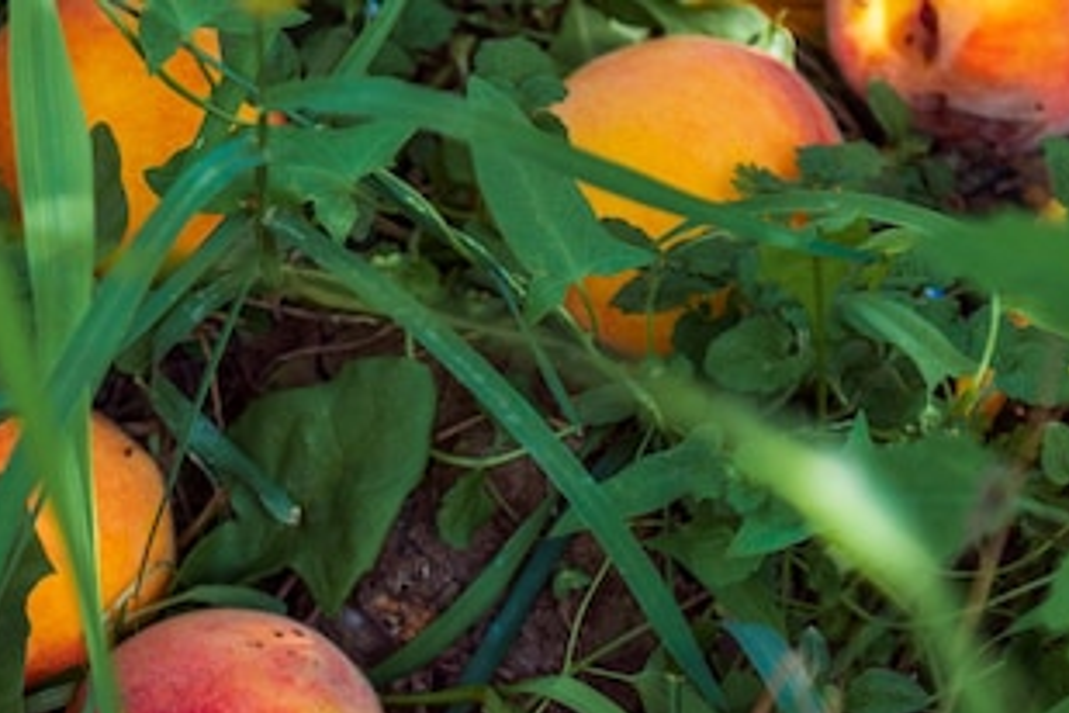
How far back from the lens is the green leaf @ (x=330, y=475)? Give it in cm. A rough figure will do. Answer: ~78 centimetres
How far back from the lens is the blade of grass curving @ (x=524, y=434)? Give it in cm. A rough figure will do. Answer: ~70 centimetres
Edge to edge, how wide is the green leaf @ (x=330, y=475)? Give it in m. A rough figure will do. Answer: ~0.04 metres
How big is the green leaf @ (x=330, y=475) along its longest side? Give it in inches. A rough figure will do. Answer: ~2 inches
